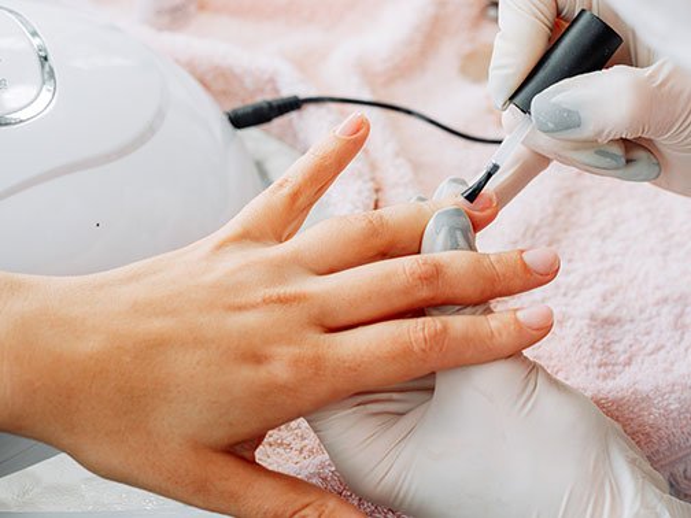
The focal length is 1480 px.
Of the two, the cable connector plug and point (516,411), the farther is the cable connector plug.
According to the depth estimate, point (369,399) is 18 inches from the camera.
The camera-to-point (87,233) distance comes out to 19 inches.
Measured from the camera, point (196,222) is 20 inches away.
